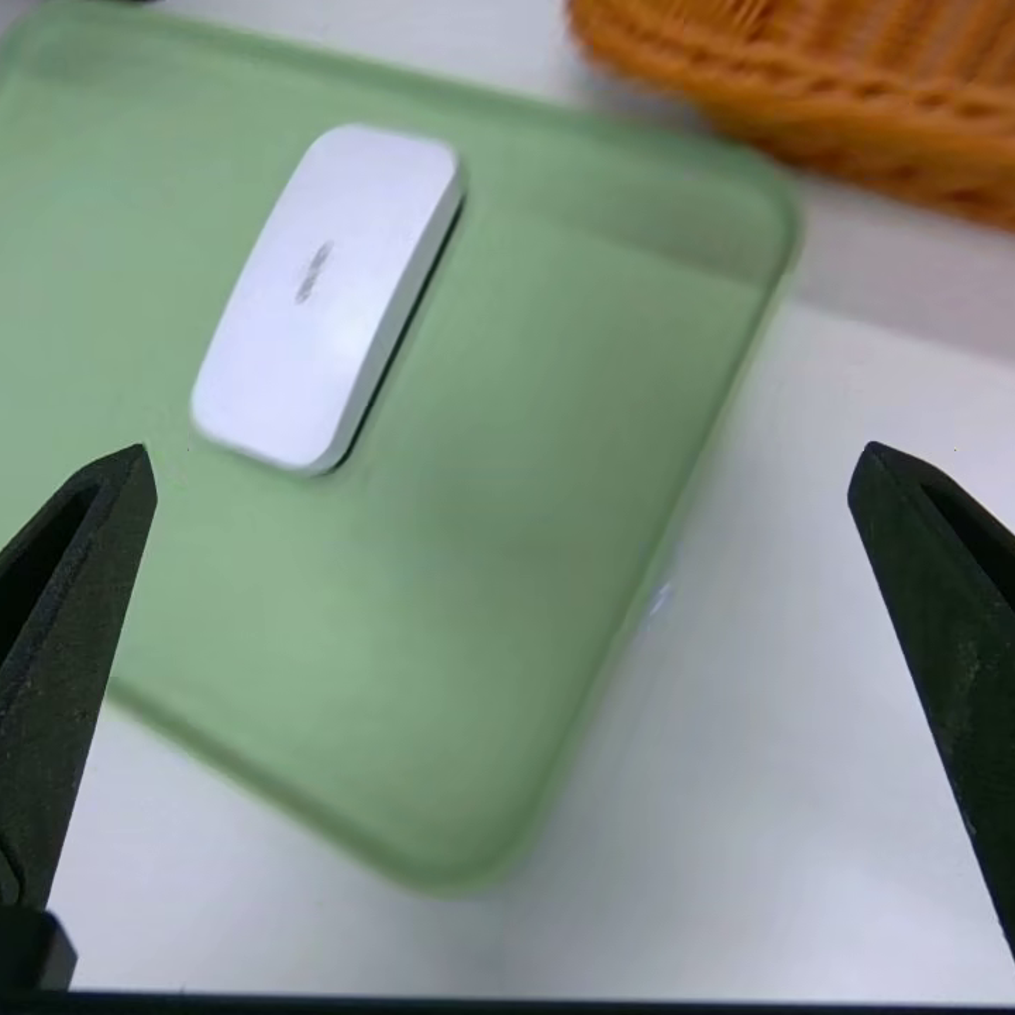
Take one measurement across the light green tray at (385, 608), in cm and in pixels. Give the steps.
Actual size ≈ 27.1 cm
Edges: (113, 699), (464, 87)
Apparent size = √((464 - 113)² + (699 - 87)²) = 706 px
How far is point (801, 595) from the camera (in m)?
0.282
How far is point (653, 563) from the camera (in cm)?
29.6
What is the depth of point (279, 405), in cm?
31.9
